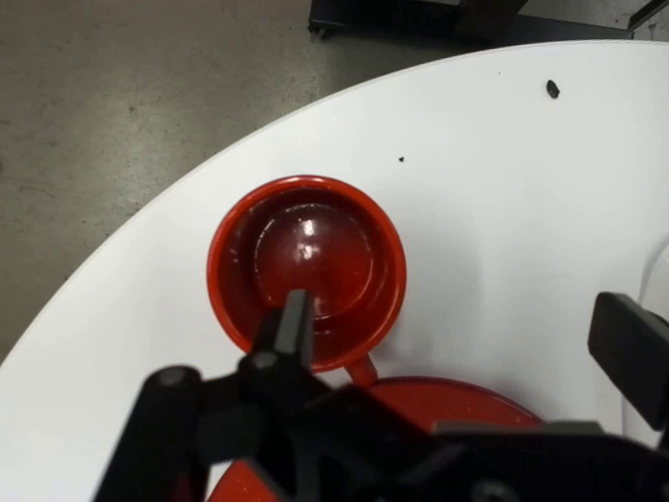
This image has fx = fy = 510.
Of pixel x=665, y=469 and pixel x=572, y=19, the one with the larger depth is pixel x=572, y=19.
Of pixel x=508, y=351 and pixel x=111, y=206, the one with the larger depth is pixel x=111, y=206.
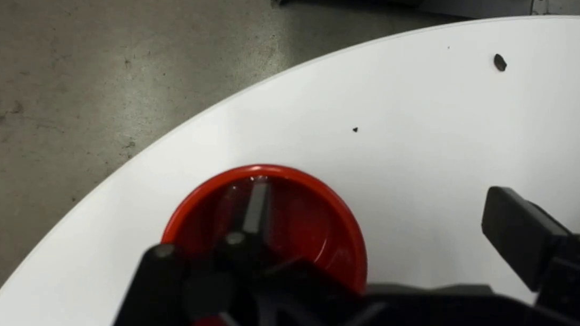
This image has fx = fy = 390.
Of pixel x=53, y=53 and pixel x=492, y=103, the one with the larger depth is pixel x=53, y=53.
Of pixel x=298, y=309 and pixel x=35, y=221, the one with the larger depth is pixel x=35, y=221.
